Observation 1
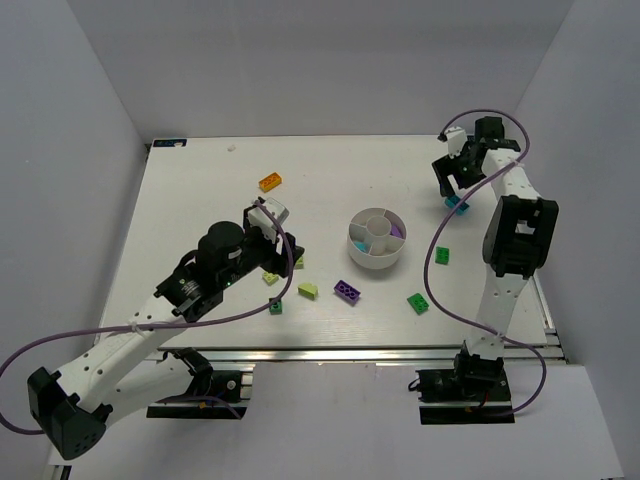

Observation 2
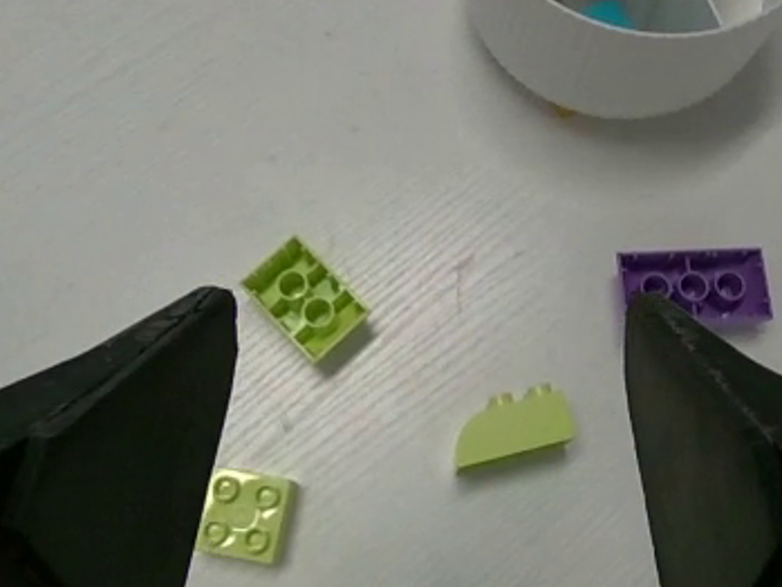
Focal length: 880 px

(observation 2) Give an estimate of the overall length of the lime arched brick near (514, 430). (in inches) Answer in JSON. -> {"answer_in": 1.8}
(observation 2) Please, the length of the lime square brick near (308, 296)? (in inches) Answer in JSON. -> {"answer_in": 1.9}
